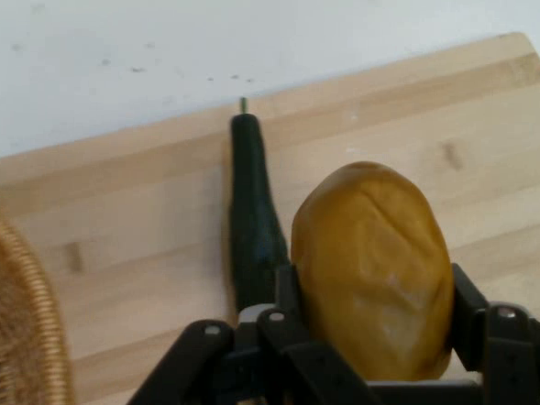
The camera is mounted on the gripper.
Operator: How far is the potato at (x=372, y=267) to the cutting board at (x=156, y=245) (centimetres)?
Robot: Just about 21.1cm.
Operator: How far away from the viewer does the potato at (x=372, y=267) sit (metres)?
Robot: It's 0.155m away.
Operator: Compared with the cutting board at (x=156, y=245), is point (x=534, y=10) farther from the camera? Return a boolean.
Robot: True
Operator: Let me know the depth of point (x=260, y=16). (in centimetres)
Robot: I'd estimate 43.4cm.
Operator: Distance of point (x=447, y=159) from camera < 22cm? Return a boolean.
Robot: False
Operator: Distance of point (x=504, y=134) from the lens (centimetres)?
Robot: Roughly 37.8cm.
